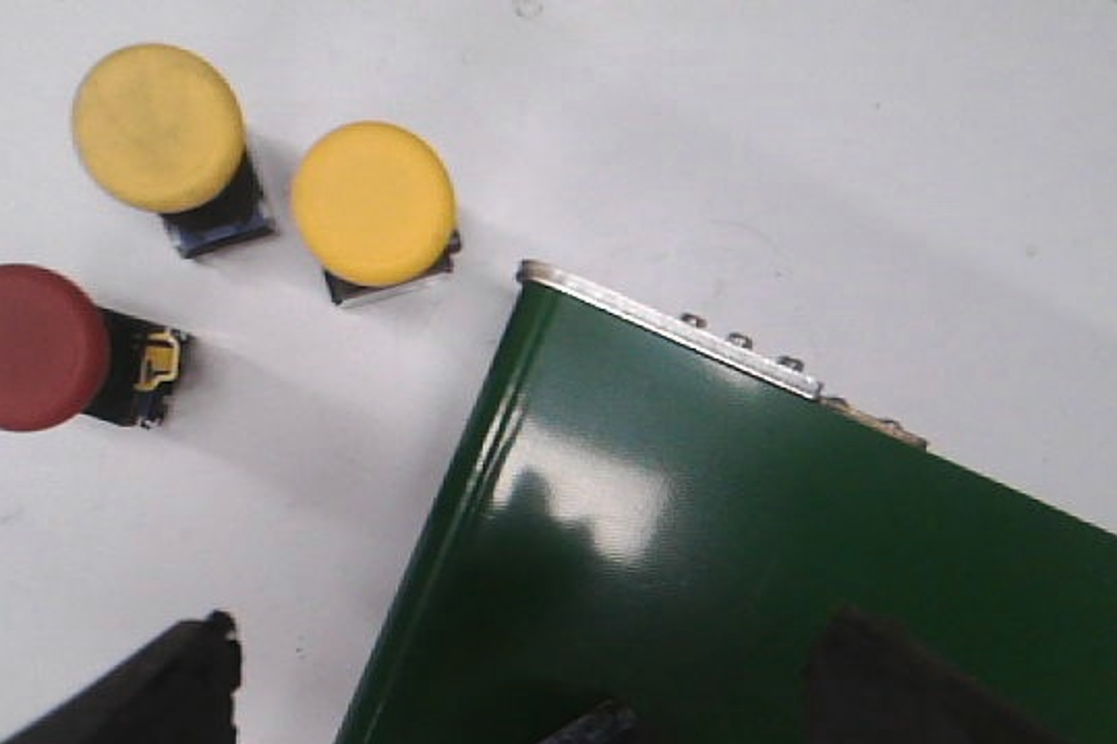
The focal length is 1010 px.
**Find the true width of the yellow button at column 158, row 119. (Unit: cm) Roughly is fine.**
4 centimetres

